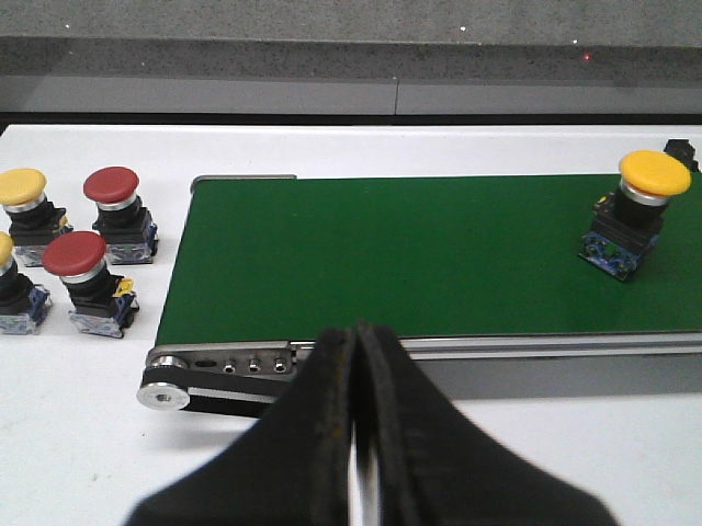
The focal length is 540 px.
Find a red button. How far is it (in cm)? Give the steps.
Location: (74, 252)
Opposite edges: (44, 253), (103, 253)
Apparent size = 103 - 44 = 59 px
True size ≈ 3.6 cm
Distance from the camera = focal length × true size / apparent size = 540 × 3.6 / 59 = 32.9 cm
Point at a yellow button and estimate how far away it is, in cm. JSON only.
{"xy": [649, 170], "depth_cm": 31.3}
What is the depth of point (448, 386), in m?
0.37
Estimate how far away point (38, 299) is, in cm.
38.3
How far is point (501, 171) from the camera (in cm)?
53.9
